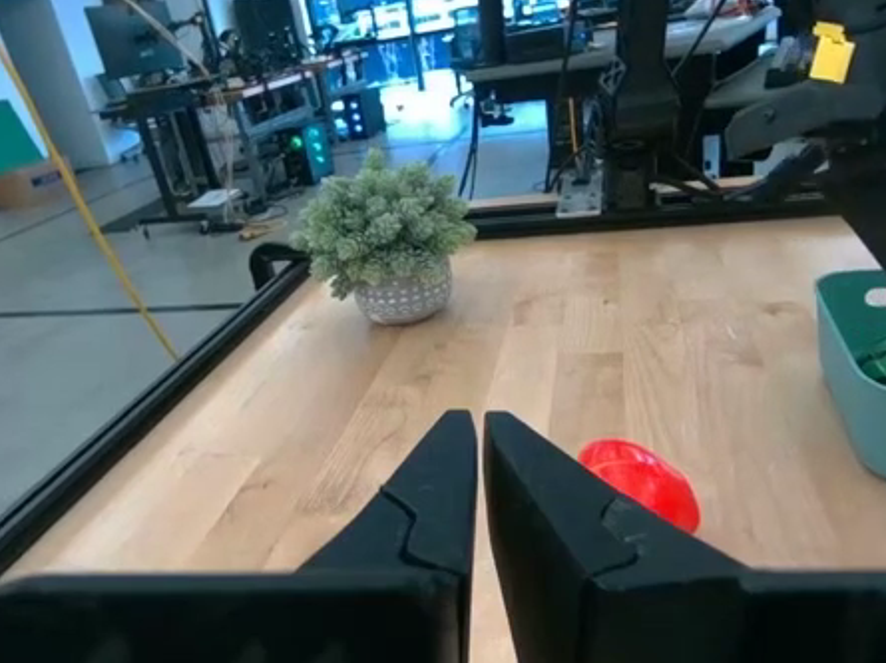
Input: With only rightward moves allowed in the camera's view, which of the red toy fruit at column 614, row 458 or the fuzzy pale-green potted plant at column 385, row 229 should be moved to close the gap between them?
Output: The fuzzy pale-green potted plant
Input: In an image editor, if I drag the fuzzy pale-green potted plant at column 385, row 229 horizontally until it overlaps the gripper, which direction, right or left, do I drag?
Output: Right
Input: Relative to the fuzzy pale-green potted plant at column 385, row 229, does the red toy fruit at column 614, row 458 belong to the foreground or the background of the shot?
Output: The foreground
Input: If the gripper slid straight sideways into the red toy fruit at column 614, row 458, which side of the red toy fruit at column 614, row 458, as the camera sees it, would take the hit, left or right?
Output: Left
